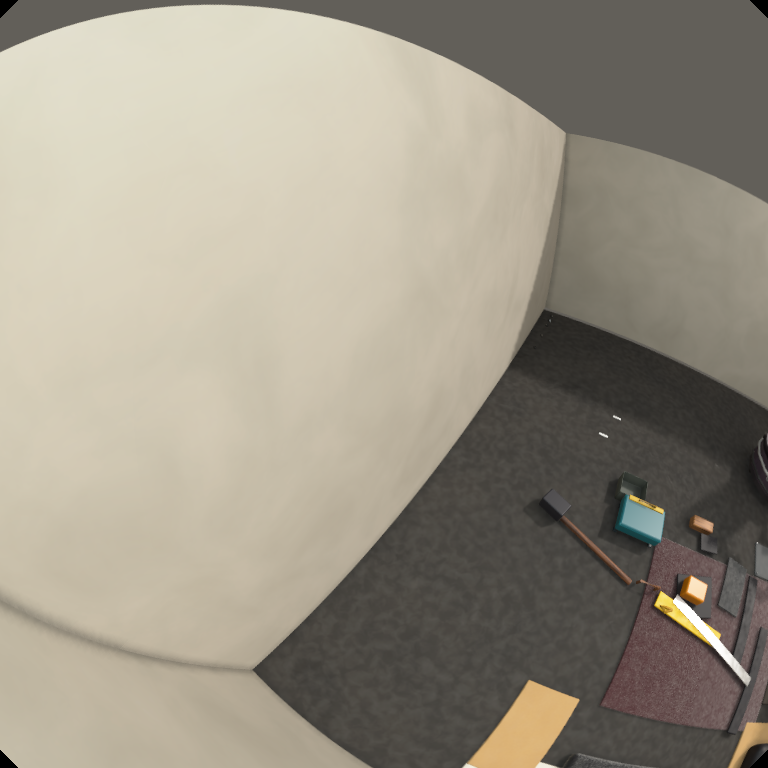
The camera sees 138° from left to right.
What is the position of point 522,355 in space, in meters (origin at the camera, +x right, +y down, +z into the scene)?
(0.995, -0.205, 2.145)

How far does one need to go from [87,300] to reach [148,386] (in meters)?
0.14

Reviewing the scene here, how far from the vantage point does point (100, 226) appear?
8.52 inches

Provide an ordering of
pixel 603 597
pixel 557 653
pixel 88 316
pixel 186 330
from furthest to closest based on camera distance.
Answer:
pixel 603 597
pixel 557 653
pixel 186 330
pixel 88 316

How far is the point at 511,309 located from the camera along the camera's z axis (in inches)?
63.98

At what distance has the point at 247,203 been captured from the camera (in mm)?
355

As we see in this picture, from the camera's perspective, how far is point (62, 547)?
25.0 centimetres

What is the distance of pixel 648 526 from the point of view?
1003 mm

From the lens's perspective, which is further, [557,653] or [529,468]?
[529,468]

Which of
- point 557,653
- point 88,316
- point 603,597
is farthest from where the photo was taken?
point 603,597

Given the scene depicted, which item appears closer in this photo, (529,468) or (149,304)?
(149,304)

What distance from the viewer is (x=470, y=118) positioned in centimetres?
66.2

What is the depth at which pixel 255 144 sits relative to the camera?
318mm

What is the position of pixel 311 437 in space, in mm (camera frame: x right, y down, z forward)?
(-153, 113, 657)

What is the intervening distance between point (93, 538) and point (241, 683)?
82.5 centimetres

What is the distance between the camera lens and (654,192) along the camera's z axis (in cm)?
145.5

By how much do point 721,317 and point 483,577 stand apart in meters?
2.73

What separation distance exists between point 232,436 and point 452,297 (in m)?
0.76

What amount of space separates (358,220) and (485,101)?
700mm

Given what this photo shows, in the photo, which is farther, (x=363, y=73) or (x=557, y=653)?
(x=557, y=653)

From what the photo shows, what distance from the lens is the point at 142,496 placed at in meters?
0.36

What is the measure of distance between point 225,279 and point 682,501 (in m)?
2.12

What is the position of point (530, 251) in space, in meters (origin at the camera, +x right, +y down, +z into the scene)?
(0.841, -0.761, 1.596)
